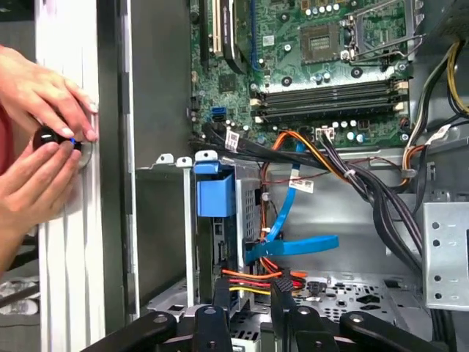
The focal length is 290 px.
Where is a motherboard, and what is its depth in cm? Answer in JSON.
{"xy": [308, 66], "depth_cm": 32.8}
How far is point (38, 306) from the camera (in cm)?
154.1
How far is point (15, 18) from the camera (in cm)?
161.1
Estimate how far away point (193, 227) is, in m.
0.222
